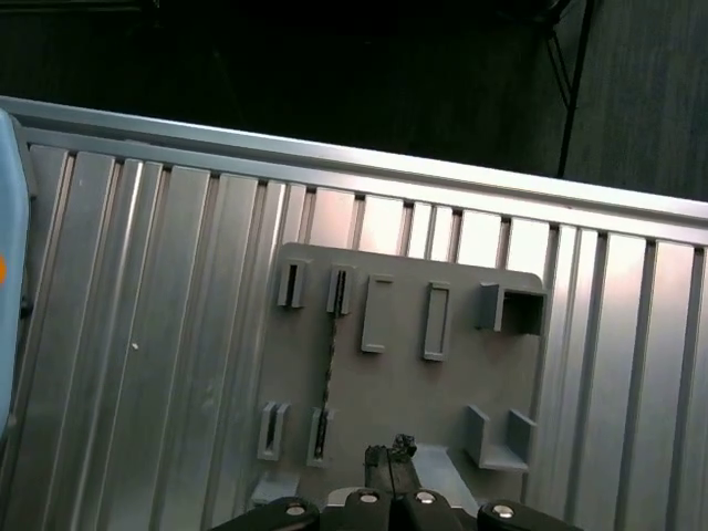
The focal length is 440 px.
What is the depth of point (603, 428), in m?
0.343
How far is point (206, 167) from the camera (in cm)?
35.2
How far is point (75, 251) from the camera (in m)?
0.347
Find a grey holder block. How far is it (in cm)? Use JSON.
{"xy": [495, 315], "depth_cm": 30.5}
